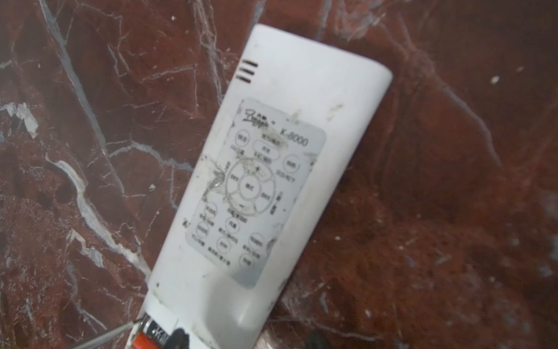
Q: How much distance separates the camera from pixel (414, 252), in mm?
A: About 100 mm.
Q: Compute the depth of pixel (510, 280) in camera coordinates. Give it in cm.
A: About 9.3 cm.
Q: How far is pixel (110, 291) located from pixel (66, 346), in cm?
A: About 5.5 cm.
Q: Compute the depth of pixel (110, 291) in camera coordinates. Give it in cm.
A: About 14.0 cm.
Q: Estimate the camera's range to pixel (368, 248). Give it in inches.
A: About 4.1 in.
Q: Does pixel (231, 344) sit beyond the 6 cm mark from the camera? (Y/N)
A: Y.
